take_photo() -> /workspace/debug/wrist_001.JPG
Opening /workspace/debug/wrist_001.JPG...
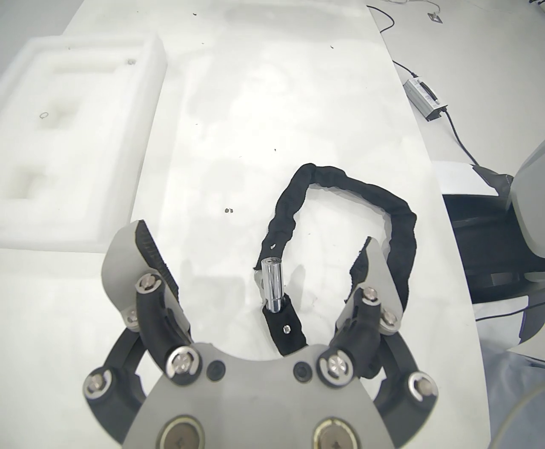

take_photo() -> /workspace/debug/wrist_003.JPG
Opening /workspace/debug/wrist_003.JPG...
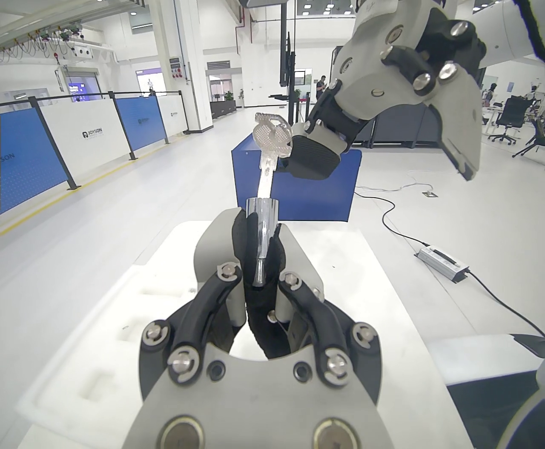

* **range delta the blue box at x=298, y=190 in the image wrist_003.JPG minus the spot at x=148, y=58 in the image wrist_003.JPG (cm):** -426.8
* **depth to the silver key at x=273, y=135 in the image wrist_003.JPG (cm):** 12.6
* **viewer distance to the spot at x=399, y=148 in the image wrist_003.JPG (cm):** 384.7
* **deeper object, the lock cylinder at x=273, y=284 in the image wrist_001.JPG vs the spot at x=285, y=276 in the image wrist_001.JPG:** spot at x=285, y=276 in the image wrist_001.JPG
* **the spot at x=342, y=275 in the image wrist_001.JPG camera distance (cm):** 22.6
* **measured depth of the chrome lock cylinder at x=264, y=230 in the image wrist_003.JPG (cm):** 11.6
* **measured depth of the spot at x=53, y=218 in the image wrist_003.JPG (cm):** 211.2
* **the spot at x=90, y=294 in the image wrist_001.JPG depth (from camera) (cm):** 19.9
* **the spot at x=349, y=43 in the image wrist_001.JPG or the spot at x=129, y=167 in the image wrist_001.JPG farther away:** spot at x=349, y=43 in the image wrist_001.JPG
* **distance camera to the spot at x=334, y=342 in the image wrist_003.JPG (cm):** 6.5
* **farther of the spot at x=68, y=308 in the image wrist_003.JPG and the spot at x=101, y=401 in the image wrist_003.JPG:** spot at x=68, y=308 in the image wrist_003.JPG
